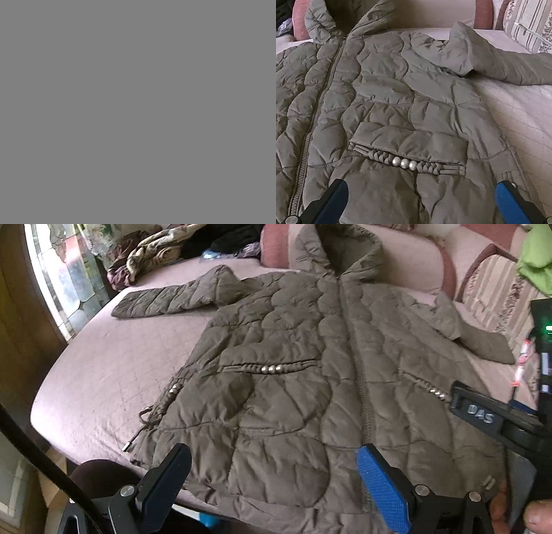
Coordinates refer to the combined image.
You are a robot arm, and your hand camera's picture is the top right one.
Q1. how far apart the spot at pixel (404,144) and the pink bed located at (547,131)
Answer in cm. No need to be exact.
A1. Approximately 28 centimeters.

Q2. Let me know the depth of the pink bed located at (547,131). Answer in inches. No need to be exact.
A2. Approximately 12 inches.

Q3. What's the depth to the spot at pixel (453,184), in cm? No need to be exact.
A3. Approximately 19 centimeters.

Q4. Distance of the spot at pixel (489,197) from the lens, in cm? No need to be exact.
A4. Approximately 18 centimeters.

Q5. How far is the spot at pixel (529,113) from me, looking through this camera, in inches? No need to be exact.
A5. Approximately 13 inches.

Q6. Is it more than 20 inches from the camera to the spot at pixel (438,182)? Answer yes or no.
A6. No.

